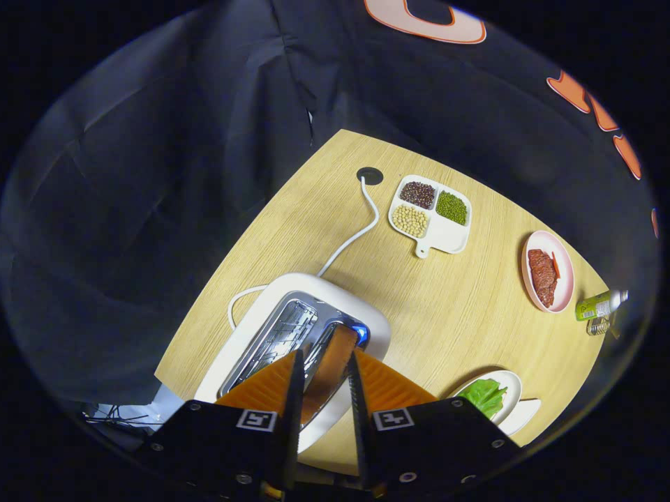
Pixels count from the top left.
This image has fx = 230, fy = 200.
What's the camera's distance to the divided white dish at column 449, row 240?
approximately 14.7 inches

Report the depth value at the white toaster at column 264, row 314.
approximately 7.2 inches

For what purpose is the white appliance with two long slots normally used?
It is normally used for toasting slices of bread.

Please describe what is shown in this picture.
A robotic gripper is positioned over a white toaster on a wooden table, which also holds a divided dish of beans, a bowl of reddish food, a plate of green leaves and a green bottle, with dark fabric surrounding the table.

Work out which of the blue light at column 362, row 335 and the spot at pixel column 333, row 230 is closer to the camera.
the blue light at column 362, row 335

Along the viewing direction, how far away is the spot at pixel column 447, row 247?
approximately 14.5 inches

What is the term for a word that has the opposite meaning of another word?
Such a word is called an antonym.

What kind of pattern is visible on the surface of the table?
The table has a light wood grain pattern.

